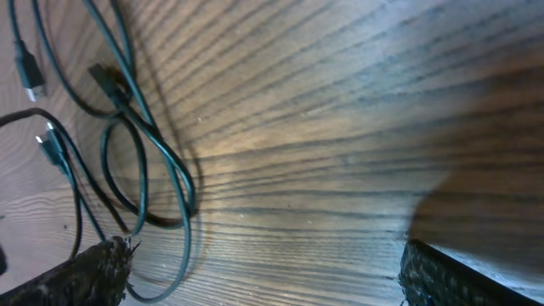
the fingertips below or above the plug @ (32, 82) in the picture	below
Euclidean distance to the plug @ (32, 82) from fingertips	26 centimetres
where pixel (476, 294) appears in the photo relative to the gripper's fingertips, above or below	below
